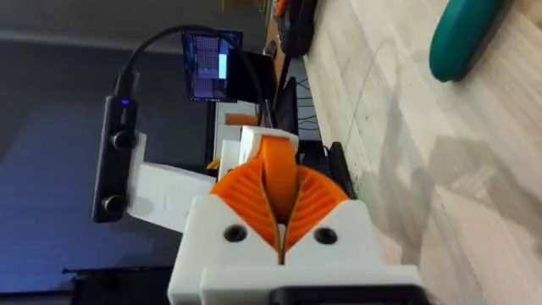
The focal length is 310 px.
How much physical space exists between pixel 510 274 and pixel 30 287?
190.3 centimetres

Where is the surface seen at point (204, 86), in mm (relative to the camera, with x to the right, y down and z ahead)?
(-421, -369, 1863)

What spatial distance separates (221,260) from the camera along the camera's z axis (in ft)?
0.334

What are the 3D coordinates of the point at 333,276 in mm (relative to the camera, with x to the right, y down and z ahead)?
(17, 38, 91)

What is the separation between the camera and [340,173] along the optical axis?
1.541 feet

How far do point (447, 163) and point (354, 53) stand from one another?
0.249m

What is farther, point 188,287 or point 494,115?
point 494,115

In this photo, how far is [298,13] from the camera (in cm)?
64.9

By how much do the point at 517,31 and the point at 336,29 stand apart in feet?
1.164

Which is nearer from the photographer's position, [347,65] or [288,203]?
[288,203]

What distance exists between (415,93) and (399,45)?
0.066 m

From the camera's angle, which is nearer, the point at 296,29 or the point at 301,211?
the point at 301,211

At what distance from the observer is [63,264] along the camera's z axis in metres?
1.535

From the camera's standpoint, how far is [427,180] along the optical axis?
0.957ft

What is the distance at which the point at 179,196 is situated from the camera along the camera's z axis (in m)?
0.298

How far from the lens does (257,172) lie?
15.0 cm

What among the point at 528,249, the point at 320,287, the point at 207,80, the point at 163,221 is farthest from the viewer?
the point at 207,80

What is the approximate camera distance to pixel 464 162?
0.814ft

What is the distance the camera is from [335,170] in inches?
19.10

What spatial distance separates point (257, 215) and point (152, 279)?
1.426m

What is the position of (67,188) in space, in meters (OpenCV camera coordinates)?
(-1.169, 0.228, 1.744)

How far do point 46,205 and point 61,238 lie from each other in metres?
0.220

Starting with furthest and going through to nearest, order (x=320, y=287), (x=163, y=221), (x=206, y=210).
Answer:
1. (x=163, y=221)
2. (x=206, y=210)
3. (x=320, y=287)
